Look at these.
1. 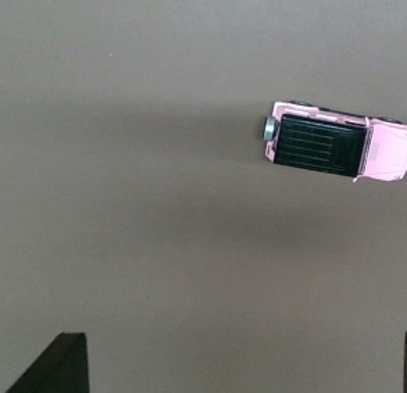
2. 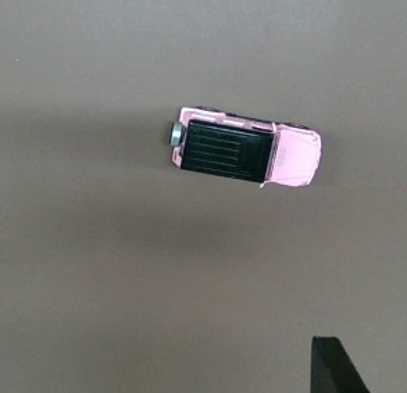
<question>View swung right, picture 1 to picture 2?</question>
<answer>yes</answer>
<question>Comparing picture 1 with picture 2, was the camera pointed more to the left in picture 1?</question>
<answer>yes</answer>
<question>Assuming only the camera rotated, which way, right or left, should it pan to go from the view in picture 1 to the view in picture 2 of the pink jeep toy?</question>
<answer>right</answer>
